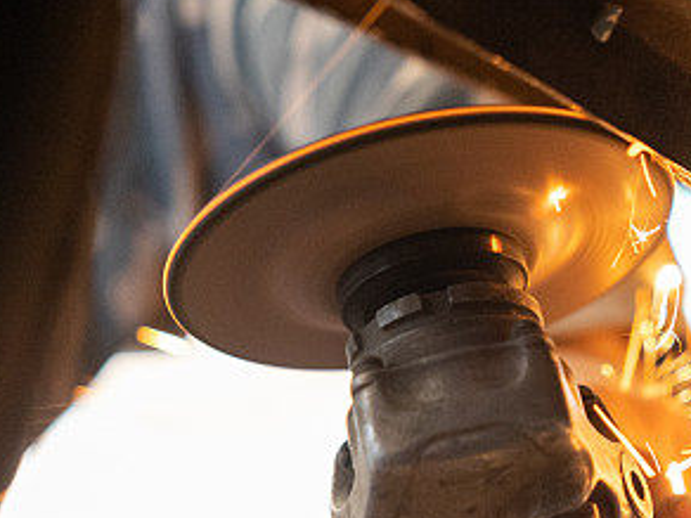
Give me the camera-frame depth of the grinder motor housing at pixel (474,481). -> 60 centimeters
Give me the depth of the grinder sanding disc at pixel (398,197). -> 60 centimeters
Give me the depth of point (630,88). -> 54 centimeters
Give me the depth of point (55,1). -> 48 centimeters
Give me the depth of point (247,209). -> 60 centimeters
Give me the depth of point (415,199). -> 60 centimeters
